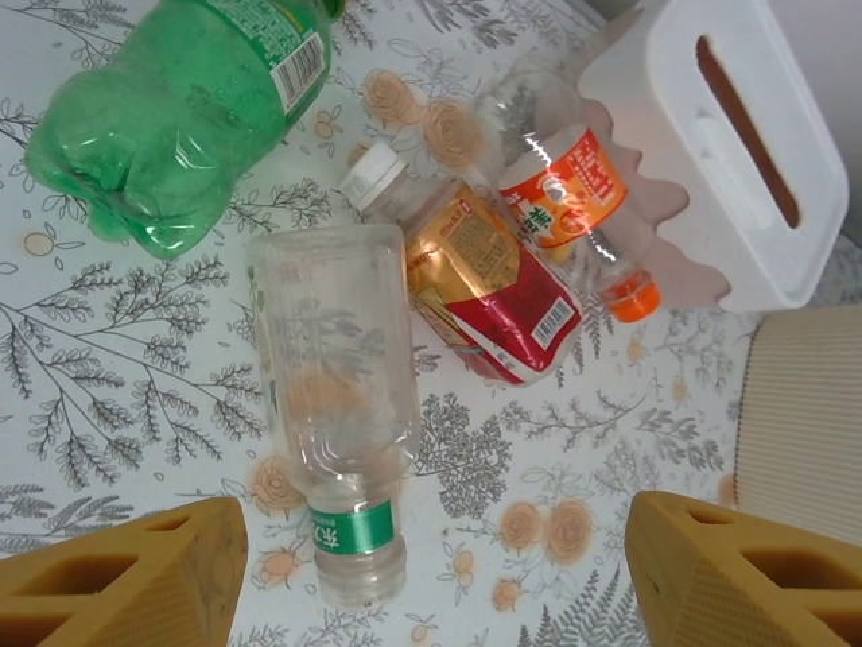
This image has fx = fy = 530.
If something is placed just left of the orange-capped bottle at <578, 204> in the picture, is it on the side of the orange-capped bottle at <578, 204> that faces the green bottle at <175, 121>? Yes.
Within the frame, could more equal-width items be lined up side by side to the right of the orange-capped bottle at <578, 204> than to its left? No.
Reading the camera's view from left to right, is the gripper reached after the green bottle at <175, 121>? Yes.
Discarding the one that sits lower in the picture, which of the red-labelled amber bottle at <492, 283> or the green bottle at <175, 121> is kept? The green bottle.
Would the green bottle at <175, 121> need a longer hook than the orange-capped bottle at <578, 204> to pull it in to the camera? No.
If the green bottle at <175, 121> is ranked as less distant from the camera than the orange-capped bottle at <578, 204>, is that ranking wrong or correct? Correct.
